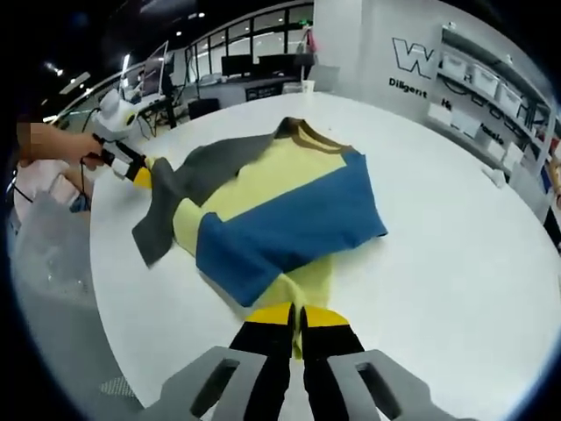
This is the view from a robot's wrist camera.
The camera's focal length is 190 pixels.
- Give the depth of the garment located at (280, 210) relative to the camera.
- 22.0 centimeters
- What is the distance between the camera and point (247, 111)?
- 56.4 centimeters
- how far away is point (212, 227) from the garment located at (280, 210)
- 8.3 centimeters
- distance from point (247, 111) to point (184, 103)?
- 439.5 centimeters
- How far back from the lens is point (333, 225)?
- 19.6 centimeters
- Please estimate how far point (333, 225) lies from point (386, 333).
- 12.5 centimeters
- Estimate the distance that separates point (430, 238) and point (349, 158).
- 20.0 centimeters
